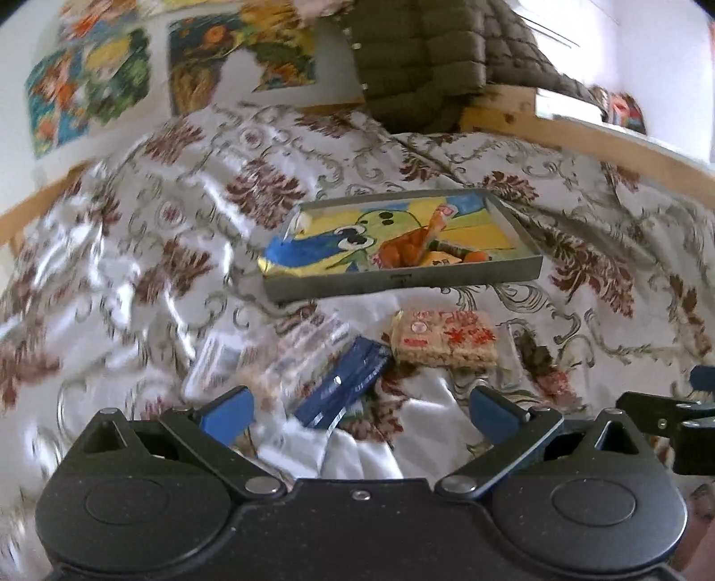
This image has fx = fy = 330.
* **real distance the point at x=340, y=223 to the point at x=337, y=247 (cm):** 8.3
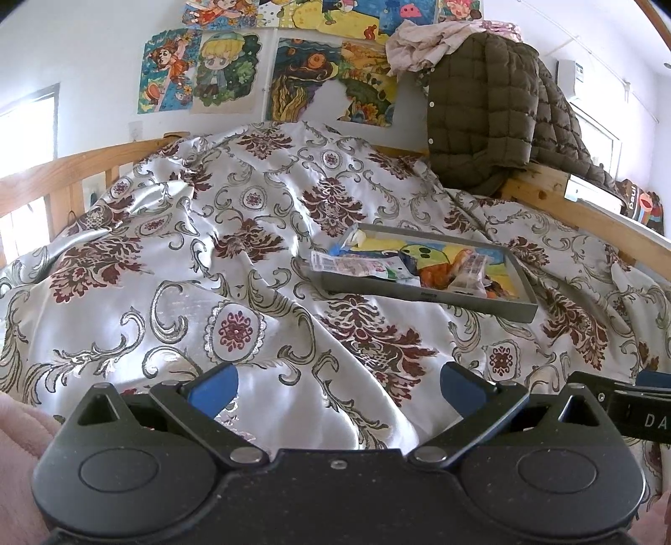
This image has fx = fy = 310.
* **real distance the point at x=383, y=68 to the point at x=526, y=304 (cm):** 114.2
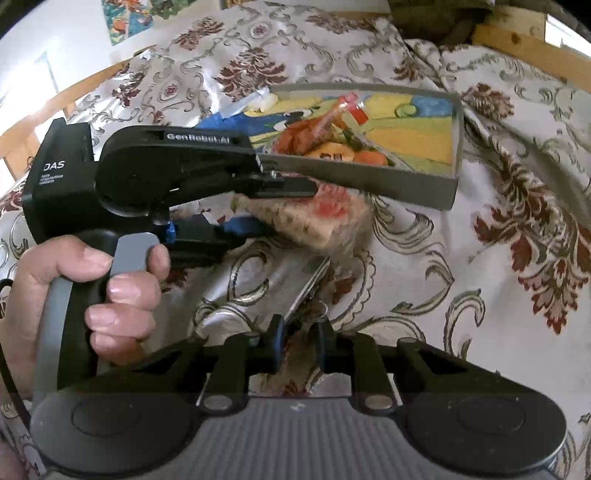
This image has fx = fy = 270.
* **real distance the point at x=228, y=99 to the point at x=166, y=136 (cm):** 45.4
